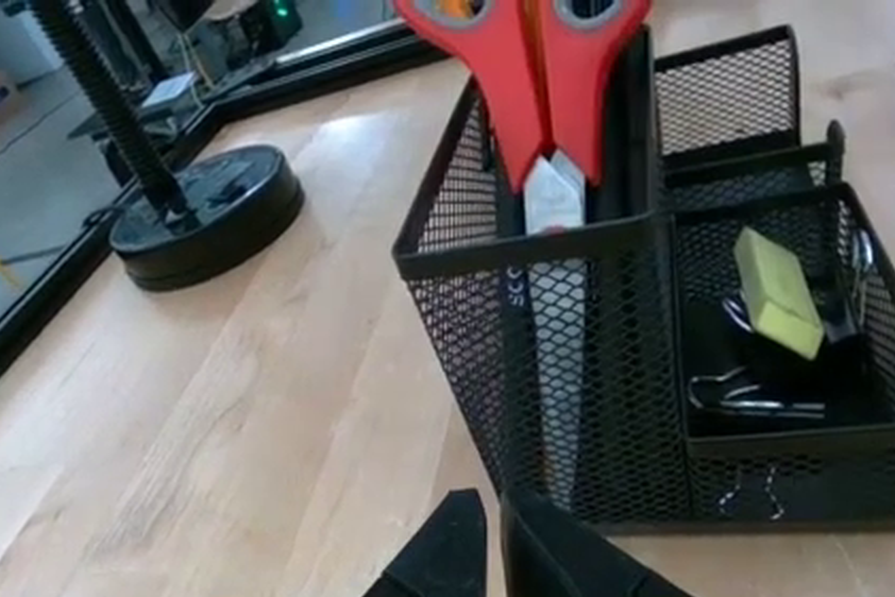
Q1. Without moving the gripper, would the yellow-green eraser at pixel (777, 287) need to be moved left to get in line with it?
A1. Yes

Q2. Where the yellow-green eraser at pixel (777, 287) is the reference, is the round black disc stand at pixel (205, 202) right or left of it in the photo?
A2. left

